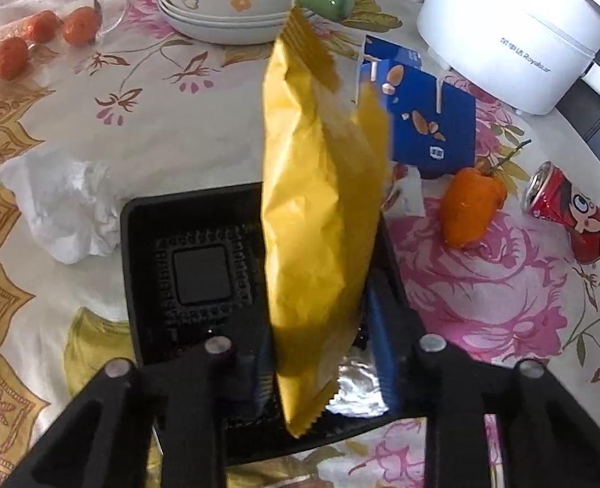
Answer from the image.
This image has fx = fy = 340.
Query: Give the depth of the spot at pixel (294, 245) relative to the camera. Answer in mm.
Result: 85 mm.
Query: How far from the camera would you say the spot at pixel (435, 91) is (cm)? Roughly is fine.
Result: 21 cm.
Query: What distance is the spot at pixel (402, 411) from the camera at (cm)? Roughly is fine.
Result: 8 cm.
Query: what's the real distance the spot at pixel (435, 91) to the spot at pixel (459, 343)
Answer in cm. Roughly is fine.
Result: 17 cm.
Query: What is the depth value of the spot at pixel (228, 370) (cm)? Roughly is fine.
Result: 8 cm.
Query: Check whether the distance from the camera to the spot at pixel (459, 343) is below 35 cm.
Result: Yes.
